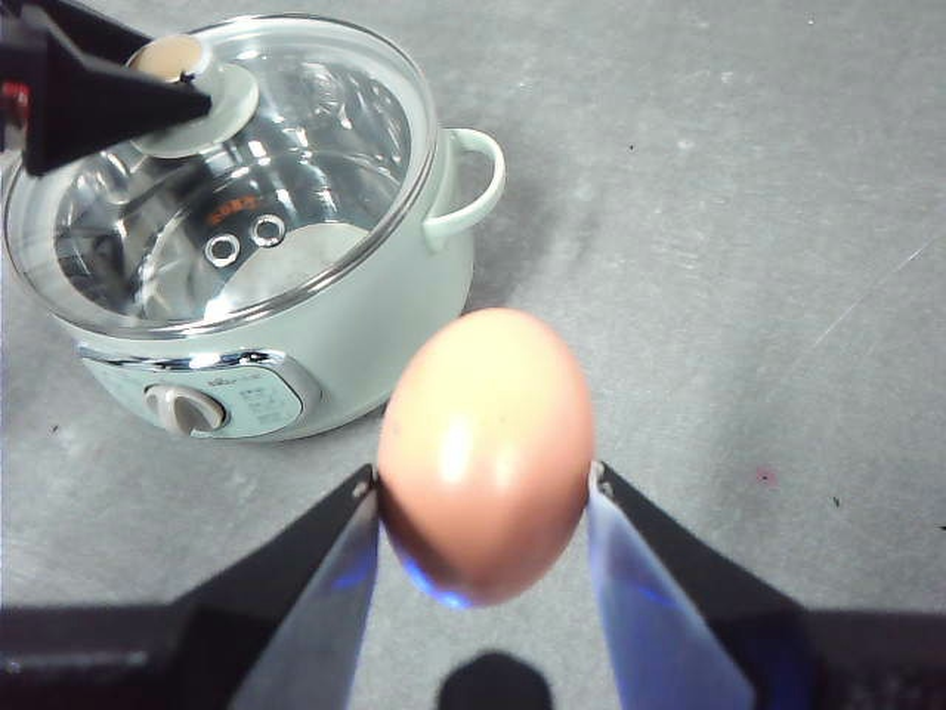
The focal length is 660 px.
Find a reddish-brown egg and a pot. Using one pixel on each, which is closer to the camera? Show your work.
Reddish-brown egg: pixel (487, 445), depth ≈ 11.3 cm
Pot: pixel (371, 333), depth ≈ 35.3 cm
Comparison: 11.3 < 35.3
Closer: reddish-brown egg
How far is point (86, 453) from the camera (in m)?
0.44
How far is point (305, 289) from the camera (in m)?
0.31
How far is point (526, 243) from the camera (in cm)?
48.4
